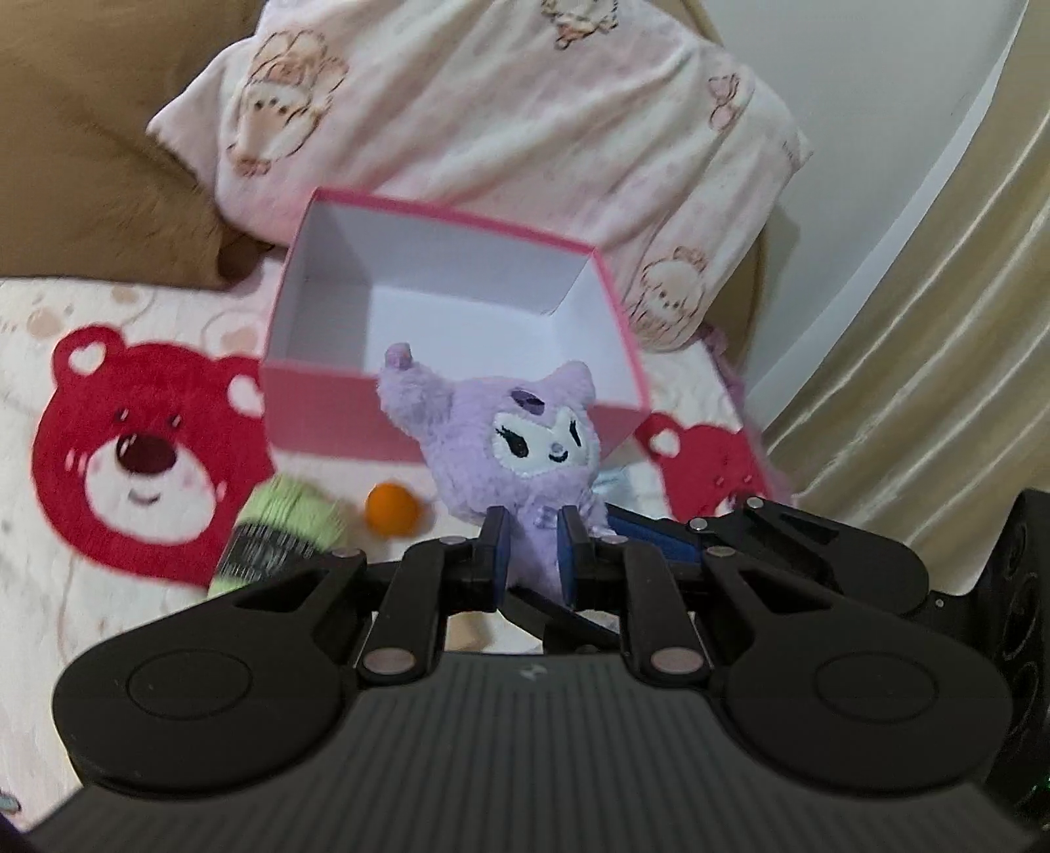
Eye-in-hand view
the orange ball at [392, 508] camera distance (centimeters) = 32.4
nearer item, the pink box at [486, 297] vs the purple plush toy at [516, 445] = purple plush toy
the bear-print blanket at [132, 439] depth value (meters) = 0.285
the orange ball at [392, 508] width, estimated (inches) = 1.6
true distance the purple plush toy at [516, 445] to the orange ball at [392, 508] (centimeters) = 18.7
